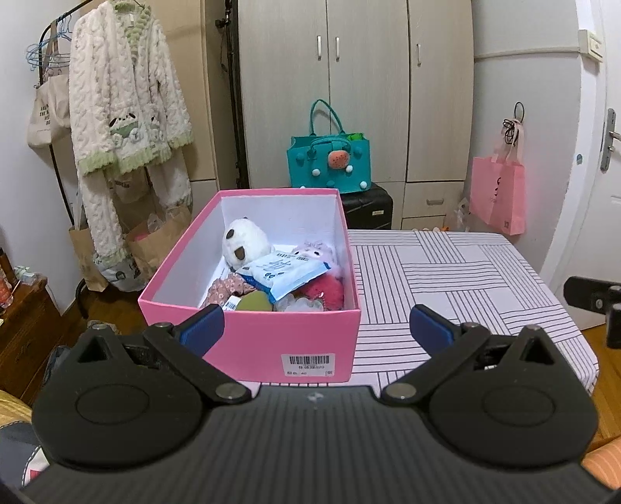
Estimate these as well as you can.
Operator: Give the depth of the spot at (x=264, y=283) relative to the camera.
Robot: I'd say 33.8 cm.
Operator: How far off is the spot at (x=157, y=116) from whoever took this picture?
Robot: Approximately 94.3 cm.
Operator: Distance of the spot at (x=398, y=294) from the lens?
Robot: About 40.9 cm from the camera.
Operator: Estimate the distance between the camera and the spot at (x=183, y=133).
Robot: Roughly 103.3 cm from the viewpoint.
